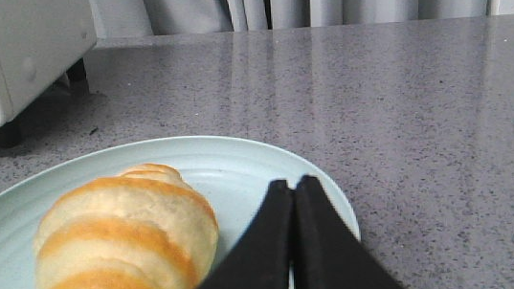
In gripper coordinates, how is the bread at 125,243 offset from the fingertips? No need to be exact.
Left by 75 millimetres; down by 64 millimetres; forward by 69 millimetres.
